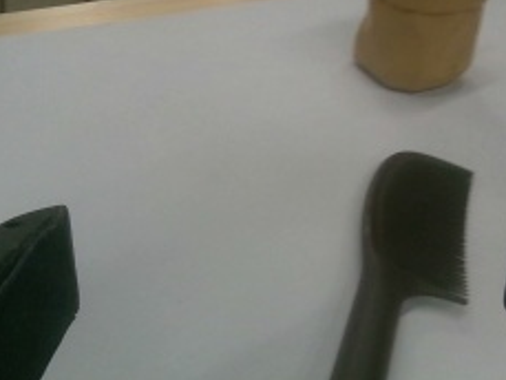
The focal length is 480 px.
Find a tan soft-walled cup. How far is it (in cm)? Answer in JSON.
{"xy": [416, 34], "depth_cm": 31.0}
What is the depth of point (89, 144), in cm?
27.1
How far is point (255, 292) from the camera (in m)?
0.208
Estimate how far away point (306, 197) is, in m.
0.255
